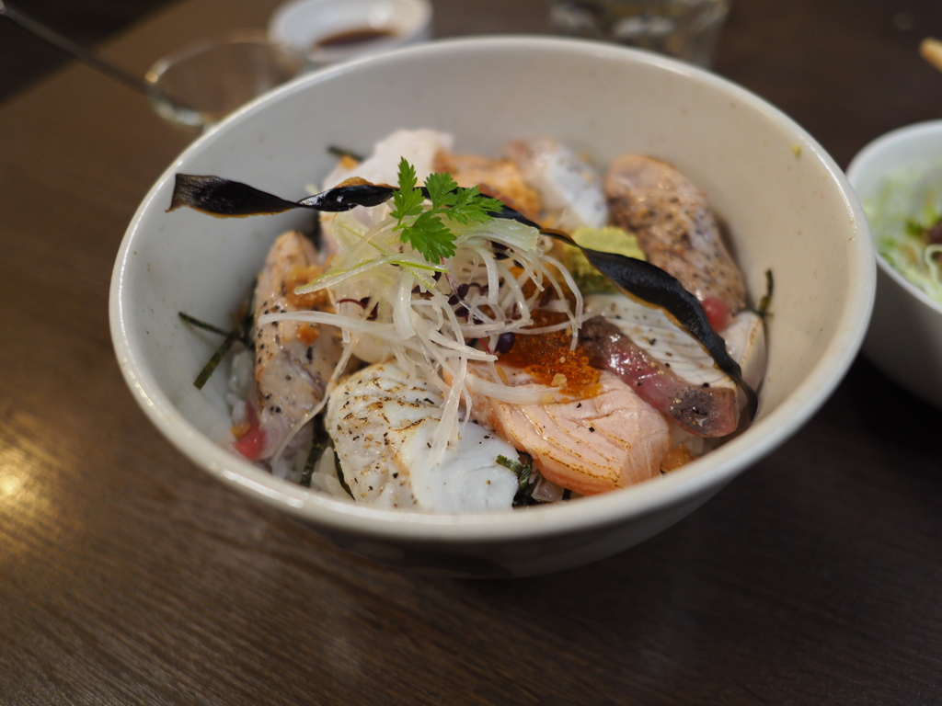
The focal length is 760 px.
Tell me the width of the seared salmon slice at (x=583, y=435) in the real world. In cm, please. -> 2.6 centimetres.
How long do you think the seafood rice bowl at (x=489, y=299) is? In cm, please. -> 17.2 centimetres.
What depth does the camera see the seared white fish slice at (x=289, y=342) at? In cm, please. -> 17.4 centimetres.
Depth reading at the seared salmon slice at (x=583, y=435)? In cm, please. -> 15.9 centimetres.
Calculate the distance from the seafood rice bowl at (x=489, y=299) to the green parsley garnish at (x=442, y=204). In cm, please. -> 2.4 centimetres.
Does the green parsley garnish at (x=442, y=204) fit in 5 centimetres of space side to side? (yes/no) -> Yes.
